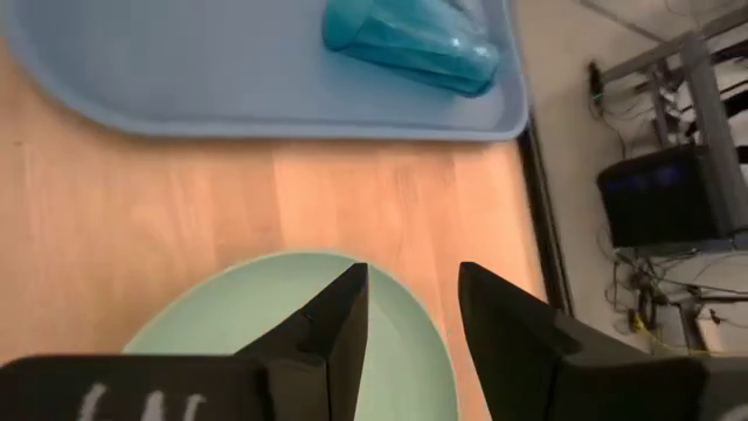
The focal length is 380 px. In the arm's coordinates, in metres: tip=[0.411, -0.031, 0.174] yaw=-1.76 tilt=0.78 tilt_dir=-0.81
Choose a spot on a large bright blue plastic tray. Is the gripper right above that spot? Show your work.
Large bright blue plastic tray: pixel (172, 68)
Spot straight below the gripper: (267, 293)
Offset right in the image ≈ -0.072 m
Offset up in the image ≈ 0.143 m
Image right, in the arm's axes = (cos(yaw), sin(yaw)) = (cos(-1.76), sin(-1.76)) = (-0.188, -0.982)
Image up, in the arm's axes = (-sin(yaw), cos(yaw)) = (0.982, -0.188)
Move = offset right × image right + offset up × image up = -0.072 × (-0.188, -0.982) + 0.143 × (0.982, -0.188) = (0.154, 0.044) m
Target = tip + move = (0.411, -0.031) + (0.154, 0.044) = (0.565, 0.013) m
Distance to move = √(0.154² + 0.044²) = 0.160 m
Lined up (within 0.02 m)? 0.160 ≥ 0.02, so no
